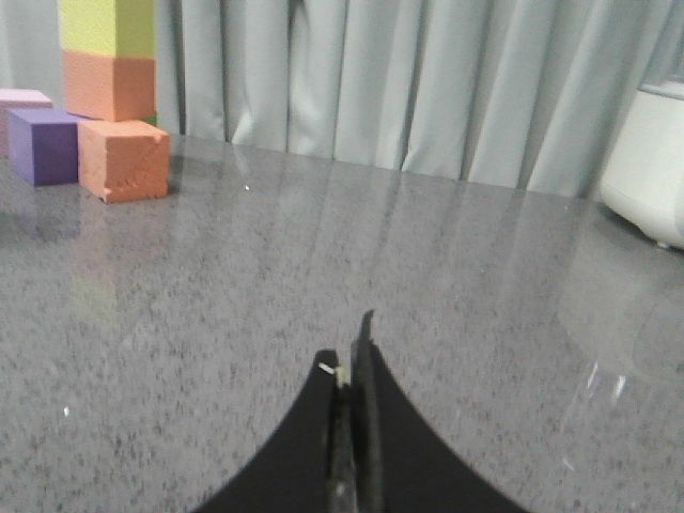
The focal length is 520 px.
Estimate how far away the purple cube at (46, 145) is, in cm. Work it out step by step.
Physical size ≈ 7.6 cm
Edge pixels: (46, 108), (46, 184)
Apparent size = 184 - 108 = 76 px
Distance = focal length * physical size / apparent size = 520 * 7.6 / 76 = 52.0 cm
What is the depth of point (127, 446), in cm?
22.7
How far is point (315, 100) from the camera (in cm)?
74.4
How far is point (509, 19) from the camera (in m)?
0.683
